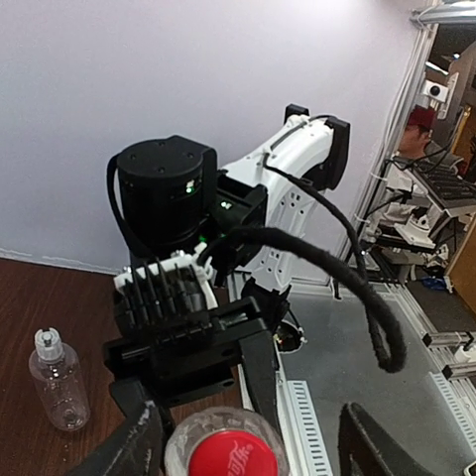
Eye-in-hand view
> Q: how far are the fingertips from the wider bottle, in centimeters?
34.7 centimetres.
> Under 3 centimetres from my fingertips to the red cap at 230,453? (Y/N)
Y.
